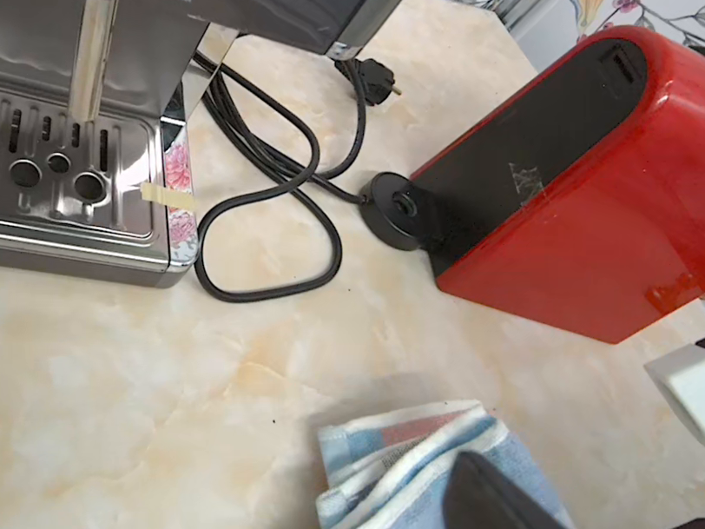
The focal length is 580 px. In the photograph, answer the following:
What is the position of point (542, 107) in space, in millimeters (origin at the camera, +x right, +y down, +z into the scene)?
(120, -103, 444)

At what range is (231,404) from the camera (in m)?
0.337

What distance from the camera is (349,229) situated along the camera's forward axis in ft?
1.530

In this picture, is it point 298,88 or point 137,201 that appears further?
point 298,88

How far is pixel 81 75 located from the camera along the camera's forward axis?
22.4cm

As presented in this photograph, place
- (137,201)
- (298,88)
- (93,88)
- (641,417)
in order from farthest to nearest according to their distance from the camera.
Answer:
1. (641,417)
2. (298,88)
3. (137,201)
4. (93,88)

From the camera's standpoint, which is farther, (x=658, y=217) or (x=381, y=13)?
(x=658, y=217)

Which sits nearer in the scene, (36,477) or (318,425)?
(36,477)

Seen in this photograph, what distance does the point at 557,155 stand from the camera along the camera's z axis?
429 millimetres

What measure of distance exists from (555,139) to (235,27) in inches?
11.44

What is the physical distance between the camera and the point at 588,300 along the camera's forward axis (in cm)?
52.7

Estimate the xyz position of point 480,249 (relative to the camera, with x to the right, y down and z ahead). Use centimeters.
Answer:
(8.2, -1.3, 46.7)

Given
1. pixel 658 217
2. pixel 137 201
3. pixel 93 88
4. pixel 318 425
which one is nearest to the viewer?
pixel 93 88

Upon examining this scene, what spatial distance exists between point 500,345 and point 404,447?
0.602 feet

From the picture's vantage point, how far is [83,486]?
26.8 centimetres

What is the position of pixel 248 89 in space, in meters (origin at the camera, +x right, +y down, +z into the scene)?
(-0.082, -0.132, 0.463)

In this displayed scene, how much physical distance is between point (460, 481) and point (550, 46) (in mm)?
890

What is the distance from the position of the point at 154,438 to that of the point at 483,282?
27.8 cm

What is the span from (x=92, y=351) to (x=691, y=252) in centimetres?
40.8

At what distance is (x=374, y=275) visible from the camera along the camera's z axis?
1.503 ft

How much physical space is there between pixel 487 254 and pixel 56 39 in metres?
0.324

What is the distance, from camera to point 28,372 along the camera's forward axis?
27.0cm

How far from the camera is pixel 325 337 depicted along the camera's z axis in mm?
402
